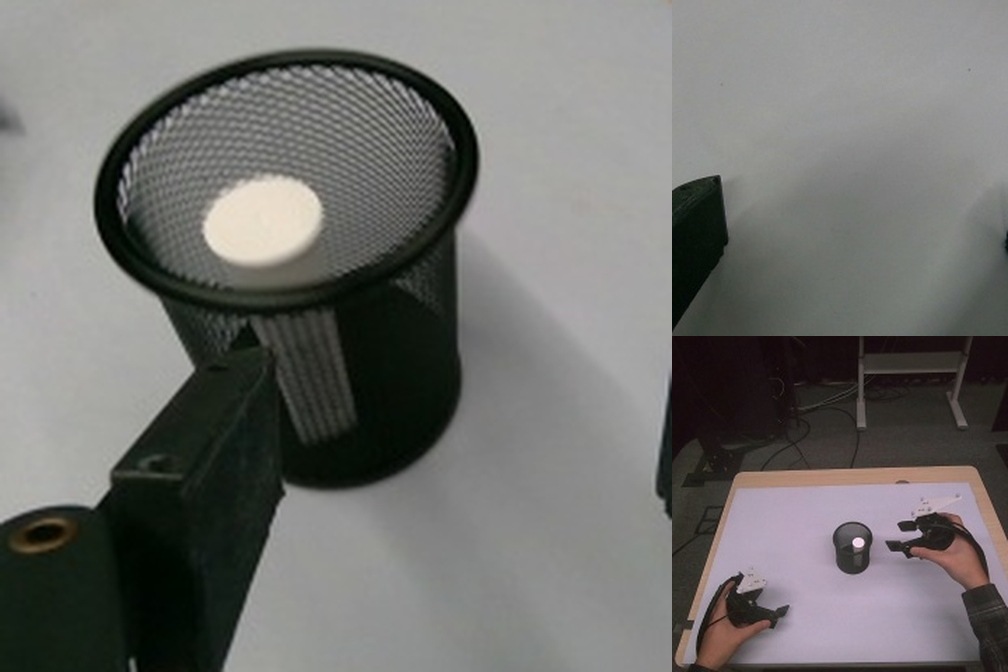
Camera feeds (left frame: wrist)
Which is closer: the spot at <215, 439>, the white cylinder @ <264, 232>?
spot at <215, 439>
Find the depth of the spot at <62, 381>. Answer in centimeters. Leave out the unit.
26.3
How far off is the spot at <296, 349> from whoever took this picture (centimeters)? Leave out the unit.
16.0
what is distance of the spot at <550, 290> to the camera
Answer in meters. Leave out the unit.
0.260
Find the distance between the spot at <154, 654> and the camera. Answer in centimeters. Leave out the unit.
7.3
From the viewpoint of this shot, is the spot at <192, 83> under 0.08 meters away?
no
